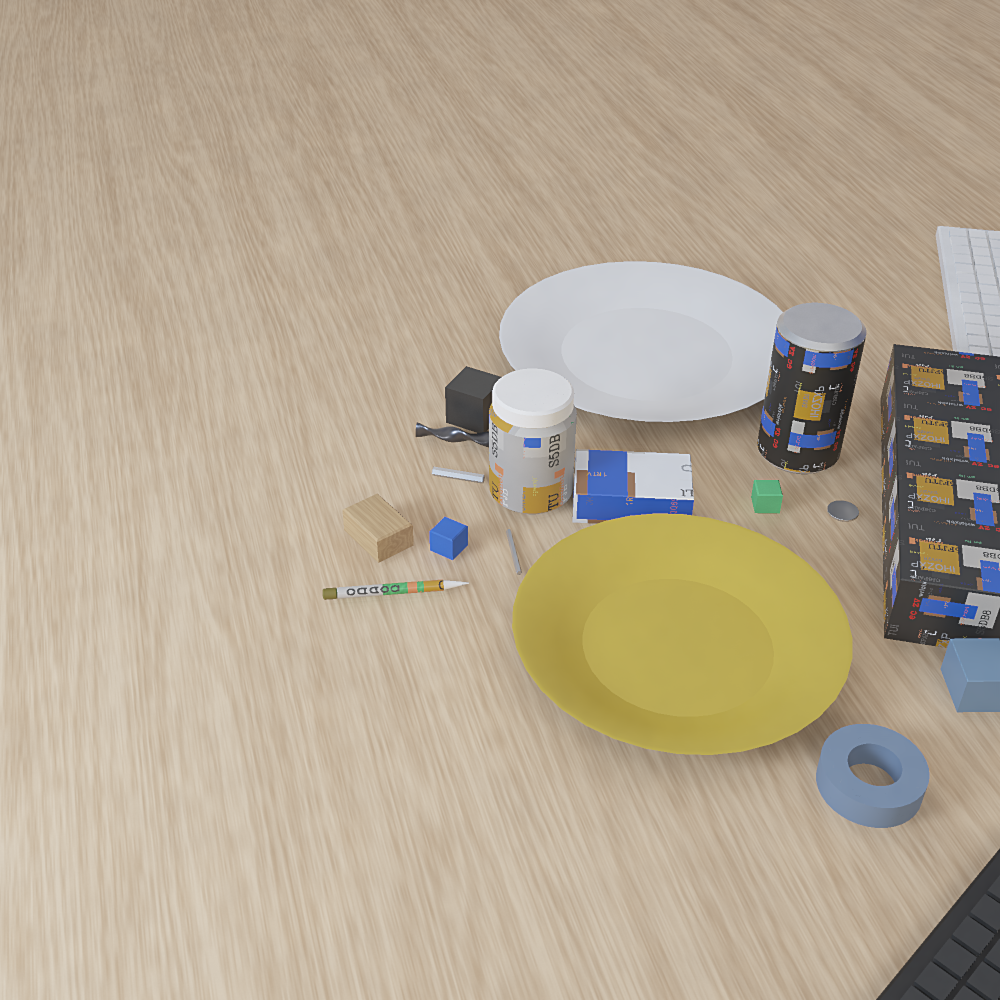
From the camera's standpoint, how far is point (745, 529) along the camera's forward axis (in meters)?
0.915

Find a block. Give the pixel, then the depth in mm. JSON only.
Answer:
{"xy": [448, 538], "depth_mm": 914}

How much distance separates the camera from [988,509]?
88.5 cm

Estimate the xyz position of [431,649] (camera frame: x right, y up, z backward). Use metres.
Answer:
(-0.046, -0.101, -0.856)

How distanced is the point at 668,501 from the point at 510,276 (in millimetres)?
396

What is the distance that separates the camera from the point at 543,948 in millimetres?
685

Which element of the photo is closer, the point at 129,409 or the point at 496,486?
the point at 496,486

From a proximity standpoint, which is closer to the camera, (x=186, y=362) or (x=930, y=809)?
(x=930, y=809)

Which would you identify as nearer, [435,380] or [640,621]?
[640,621]

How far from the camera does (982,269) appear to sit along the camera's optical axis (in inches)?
48.28

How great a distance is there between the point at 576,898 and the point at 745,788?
0.428 ft

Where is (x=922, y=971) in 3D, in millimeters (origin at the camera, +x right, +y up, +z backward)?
(220, -245, -660)

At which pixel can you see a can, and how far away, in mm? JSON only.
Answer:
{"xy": [810, 387], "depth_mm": 949}

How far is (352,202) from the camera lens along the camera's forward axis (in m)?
1.369

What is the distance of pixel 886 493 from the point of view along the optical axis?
0.960m

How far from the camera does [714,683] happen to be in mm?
828

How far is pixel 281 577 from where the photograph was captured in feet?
2.989

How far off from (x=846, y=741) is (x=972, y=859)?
0.095 metres

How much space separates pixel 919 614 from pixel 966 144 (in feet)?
2.808
